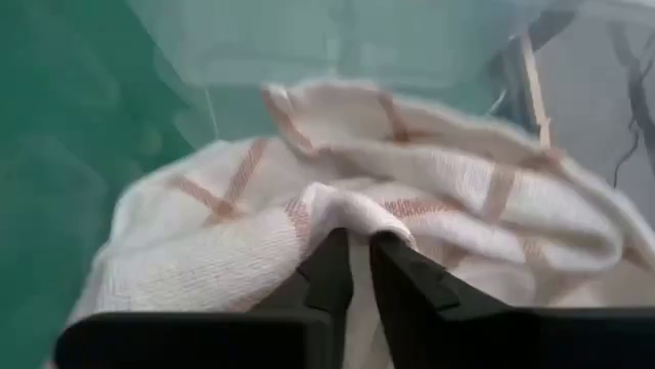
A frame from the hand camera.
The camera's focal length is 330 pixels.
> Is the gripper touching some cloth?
Yes, it is.
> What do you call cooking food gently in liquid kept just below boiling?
Simmering
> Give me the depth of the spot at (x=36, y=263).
About 183mm
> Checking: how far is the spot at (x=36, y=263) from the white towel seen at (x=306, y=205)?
About 177mm
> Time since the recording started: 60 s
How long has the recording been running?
It has been running for 60 seconds.
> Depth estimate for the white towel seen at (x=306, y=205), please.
About 107mm
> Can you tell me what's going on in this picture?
A black gripper is pinching a white cloth with brownish stripes, with a green surface behind it.
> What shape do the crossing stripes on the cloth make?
Squares, like a grid
